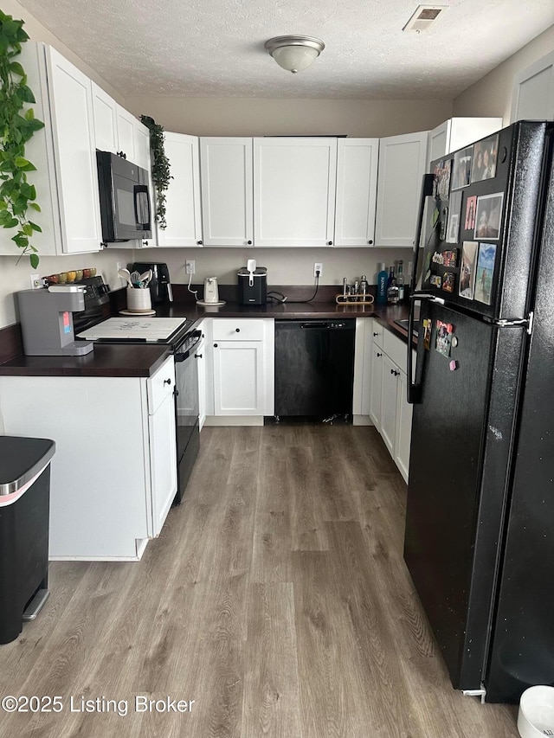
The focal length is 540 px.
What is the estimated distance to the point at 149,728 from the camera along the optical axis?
1.60 metres

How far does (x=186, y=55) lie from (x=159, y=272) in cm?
150

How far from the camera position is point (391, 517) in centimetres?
280

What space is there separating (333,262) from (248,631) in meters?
3.08

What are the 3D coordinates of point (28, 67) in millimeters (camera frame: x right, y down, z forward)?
(-933, -1137, 2033)

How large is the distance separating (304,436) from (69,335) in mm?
1984

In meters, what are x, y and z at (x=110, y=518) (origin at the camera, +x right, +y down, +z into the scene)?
(-0.72, 0.65, 2.35)

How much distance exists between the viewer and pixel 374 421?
12.9 ft

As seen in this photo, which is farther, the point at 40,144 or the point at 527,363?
the point at 40,144

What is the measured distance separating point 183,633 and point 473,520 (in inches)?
44.8

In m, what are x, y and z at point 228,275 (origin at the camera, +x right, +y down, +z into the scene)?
(-0.40, -0.77, 4.42)

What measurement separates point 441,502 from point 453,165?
1.11 m

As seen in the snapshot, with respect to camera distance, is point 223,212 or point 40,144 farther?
point 223,212

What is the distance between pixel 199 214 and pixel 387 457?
2.22 m

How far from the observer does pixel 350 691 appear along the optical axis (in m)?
1.73

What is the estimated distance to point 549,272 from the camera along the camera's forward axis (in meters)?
1.37

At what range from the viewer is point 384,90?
3873mm

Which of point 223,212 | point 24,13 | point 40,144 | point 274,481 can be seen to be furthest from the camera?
point 223,212

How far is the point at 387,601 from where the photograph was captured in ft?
7.08

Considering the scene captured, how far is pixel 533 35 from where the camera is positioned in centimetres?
276

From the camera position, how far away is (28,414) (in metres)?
2.23

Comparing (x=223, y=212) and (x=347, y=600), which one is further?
(x=223, y=212)

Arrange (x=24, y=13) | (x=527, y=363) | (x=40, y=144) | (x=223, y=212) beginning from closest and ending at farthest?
(x=527, y=363), (x=40, y=144), (x=24, y=13), (x=223, y=212)
